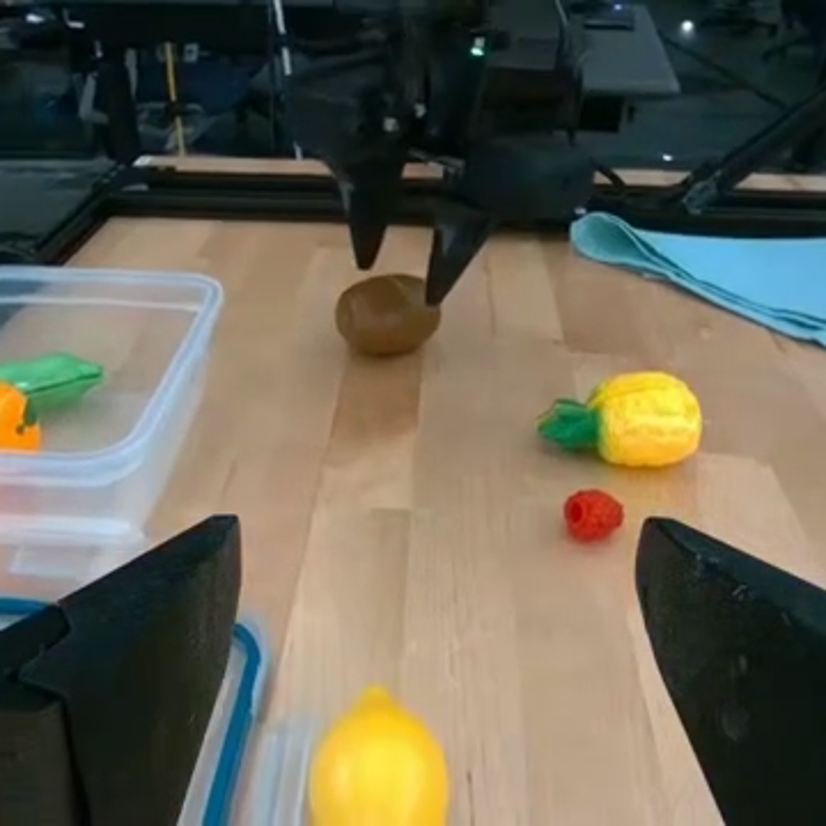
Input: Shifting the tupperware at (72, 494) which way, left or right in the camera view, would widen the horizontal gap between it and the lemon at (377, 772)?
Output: left
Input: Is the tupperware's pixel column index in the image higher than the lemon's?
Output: no
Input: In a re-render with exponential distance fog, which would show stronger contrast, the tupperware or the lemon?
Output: the lemon
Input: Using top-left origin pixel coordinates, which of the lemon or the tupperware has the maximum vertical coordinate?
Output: the lemon
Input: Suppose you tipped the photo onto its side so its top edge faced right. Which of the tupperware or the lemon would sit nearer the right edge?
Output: the tupperware
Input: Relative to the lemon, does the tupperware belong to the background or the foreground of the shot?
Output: the background
